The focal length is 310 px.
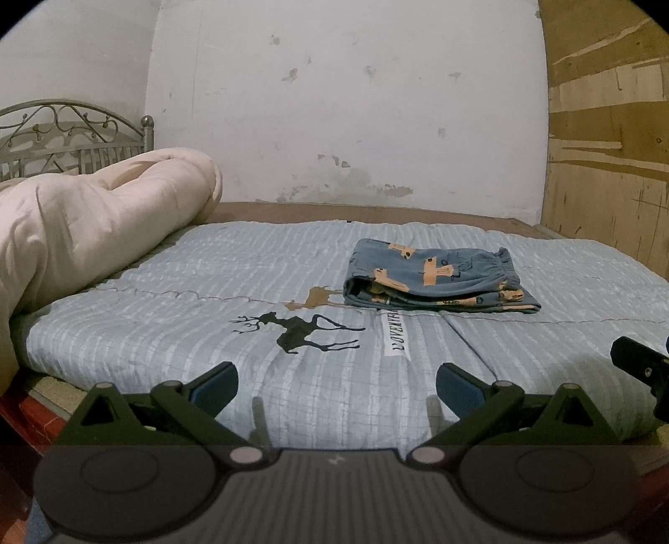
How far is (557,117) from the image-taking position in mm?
1082

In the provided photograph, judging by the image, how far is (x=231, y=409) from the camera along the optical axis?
0.594 ft

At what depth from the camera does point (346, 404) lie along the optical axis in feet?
0.58

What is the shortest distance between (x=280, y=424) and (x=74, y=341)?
0.721 feet

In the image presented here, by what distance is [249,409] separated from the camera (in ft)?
0.59

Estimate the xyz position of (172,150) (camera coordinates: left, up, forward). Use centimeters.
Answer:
(53.8, 45.3, 82.5)

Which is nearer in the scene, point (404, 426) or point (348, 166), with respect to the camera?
point (404, 426)

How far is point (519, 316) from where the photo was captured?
0.29 metres

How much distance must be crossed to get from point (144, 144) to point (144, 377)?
1882 millimetres

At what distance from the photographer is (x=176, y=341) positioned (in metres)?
0.21

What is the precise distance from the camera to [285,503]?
0.04m

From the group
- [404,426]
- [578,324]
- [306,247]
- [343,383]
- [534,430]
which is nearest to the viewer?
[534,430]

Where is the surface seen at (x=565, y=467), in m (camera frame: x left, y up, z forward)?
(-0.047, -0.037, 0.044)

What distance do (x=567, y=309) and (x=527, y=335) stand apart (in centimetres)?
12.7

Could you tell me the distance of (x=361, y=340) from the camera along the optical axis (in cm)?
24.6

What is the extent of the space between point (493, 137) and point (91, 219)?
1.64m

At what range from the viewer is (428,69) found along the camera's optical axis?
1.22m

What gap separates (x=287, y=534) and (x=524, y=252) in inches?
25.30

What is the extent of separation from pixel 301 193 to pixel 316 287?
1303mm

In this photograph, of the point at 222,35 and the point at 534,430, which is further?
the point at 222,35

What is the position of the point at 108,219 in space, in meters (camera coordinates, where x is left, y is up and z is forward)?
(0.370, 0.114, 0.389)

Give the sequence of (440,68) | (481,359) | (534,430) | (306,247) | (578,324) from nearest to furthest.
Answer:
(534,430) < (481,359) < (578,324) < (306,247) < (440,68)

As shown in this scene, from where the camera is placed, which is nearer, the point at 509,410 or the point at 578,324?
the point at 509,410
